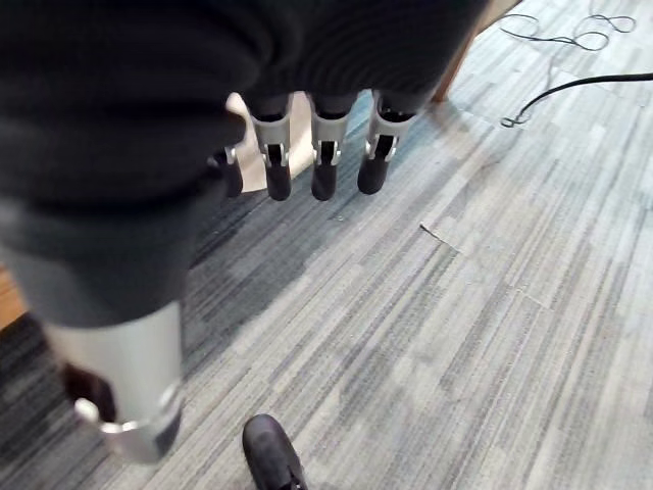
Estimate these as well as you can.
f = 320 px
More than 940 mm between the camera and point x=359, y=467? Nope.
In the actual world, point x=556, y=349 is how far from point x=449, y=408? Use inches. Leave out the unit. 9.5
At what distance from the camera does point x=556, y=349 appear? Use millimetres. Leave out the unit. 586
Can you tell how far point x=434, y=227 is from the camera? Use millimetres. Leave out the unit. 698
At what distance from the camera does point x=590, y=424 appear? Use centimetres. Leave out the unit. 53.3
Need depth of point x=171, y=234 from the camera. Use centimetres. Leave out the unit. 6.3
